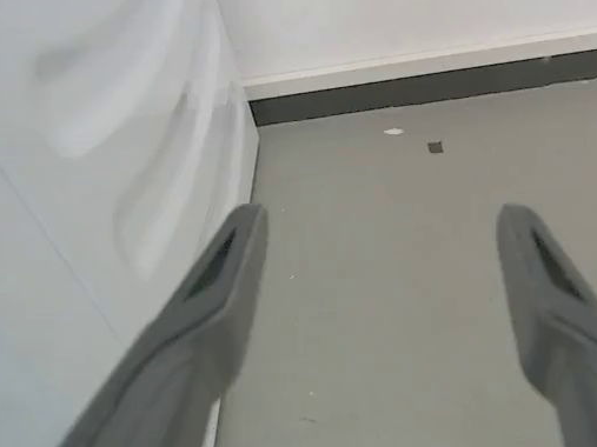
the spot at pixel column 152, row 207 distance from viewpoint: 40.5 cm
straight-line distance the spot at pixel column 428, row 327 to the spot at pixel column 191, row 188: 23.8 cm
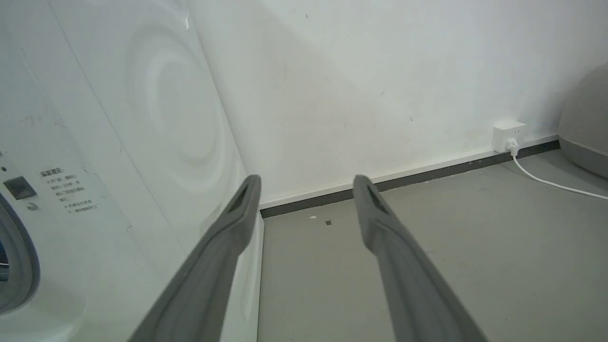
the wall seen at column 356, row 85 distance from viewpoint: 69.7 cm
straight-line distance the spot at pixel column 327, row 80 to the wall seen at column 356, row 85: 8.7 cm
